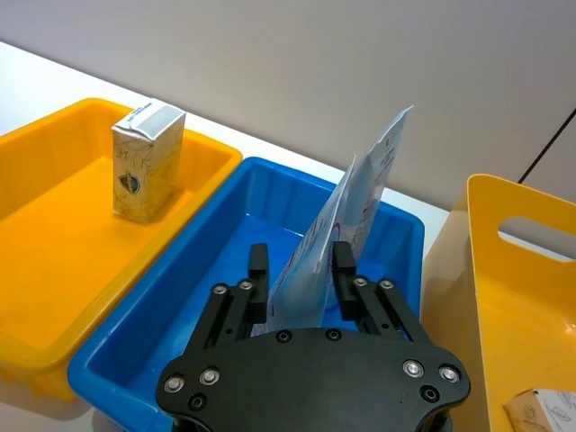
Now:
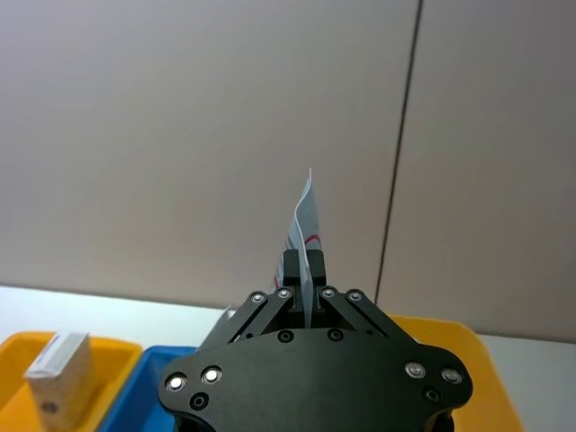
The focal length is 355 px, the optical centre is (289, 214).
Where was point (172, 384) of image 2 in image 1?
on the gripper
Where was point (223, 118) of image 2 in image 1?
out of view
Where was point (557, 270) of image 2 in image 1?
out of view
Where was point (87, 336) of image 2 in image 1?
[184, 116]
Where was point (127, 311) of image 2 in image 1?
[205, 131]
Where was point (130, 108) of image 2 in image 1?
out of view
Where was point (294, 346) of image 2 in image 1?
on the gripper
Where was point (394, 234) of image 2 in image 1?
out of view
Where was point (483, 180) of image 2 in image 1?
out of view
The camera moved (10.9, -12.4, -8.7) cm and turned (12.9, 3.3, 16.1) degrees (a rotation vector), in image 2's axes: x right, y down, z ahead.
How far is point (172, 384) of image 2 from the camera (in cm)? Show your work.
In image 1: it moves with the camera, so can't triangulate
Depth by eye: about 10.7 cm
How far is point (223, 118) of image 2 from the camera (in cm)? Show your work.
In image 1: out of view, so can't triangulate
Depth by eye: about 44.4 cm
